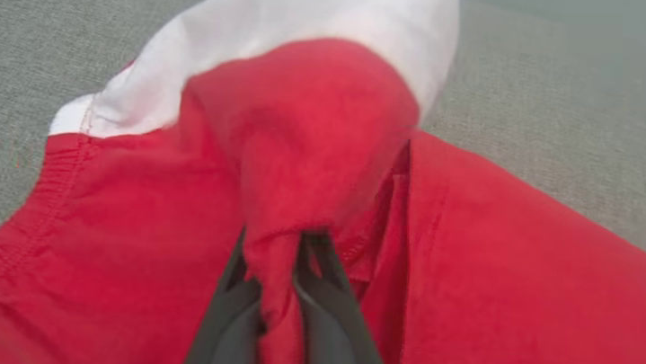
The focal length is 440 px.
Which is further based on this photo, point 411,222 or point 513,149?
point 513,149

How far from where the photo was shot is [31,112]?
0.196 meters

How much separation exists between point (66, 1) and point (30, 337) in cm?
19.1

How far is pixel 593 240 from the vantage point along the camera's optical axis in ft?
0.613

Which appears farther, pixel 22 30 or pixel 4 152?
pixel 22 30

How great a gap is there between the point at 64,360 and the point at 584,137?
261 millimetres

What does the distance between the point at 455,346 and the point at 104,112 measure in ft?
0.488

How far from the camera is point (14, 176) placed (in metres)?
0.180

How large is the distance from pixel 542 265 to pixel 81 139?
0.179m

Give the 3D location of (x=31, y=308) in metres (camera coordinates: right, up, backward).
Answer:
(-0.094, -0.041, -0.133)

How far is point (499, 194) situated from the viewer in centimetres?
18.0

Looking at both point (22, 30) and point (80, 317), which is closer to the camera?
point (80, 317)

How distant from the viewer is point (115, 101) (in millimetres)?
152

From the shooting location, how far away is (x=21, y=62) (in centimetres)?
20.8

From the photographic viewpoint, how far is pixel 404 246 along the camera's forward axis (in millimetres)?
163

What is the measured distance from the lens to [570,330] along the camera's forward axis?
0.546ft

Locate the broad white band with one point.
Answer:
[410, 15]

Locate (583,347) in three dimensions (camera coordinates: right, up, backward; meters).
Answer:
(0.092, -0.059, -0.165)
